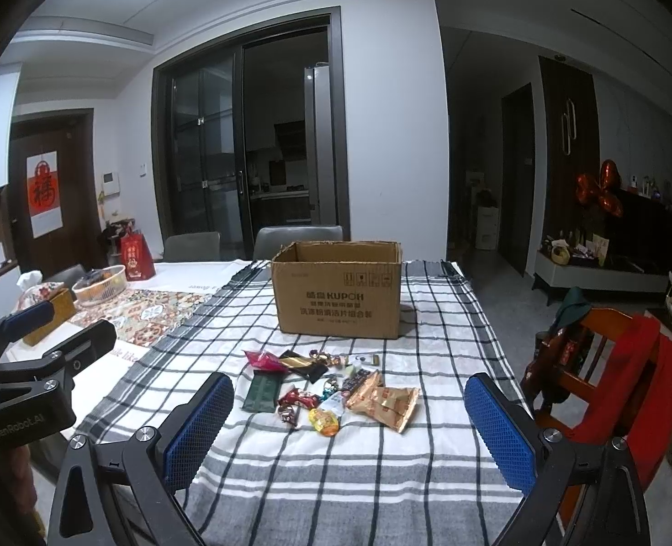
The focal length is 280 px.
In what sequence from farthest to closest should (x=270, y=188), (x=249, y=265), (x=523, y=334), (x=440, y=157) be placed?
(x=270, y=188) > (x=523, y=334) > (x=440, y=157) > (x=249, y=265)

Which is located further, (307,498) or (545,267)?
(545,267)

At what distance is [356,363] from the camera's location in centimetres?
44.0

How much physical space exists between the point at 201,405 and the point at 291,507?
24.1 cm

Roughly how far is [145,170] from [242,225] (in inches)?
41.47

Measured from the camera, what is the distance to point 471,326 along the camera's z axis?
522mm

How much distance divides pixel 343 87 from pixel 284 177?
8.993 feet

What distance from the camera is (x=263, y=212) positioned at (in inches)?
151.37

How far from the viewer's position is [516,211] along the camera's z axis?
271.4 cm

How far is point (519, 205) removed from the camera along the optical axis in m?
2.615

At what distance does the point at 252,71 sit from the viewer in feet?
9.320

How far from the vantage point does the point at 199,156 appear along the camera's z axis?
183.6 cm

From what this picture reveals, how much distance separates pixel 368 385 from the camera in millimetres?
359

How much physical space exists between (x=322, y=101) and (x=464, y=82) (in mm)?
2591

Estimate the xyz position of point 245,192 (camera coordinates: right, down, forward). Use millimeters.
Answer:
(-638, -573, 1862)

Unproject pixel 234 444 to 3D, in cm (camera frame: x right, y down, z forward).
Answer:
(-13.4, 21.8, 29.8)

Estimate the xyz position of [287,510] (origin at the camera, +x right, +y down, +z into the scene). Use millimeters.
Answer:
(-55, 245, 213)

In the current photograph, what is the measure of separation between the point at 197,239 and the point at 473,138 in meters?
3.787

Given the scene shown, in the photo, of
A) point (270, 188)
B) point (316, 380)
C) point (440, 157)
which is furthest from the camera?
point (270, 188)

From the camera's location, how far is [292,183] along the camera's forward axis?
13.180 ft

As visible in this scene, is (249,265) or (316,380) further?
(249,265)

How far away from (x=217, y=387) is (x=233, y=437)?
0.291 m

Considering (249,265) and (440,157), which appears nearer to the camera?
(249,265)
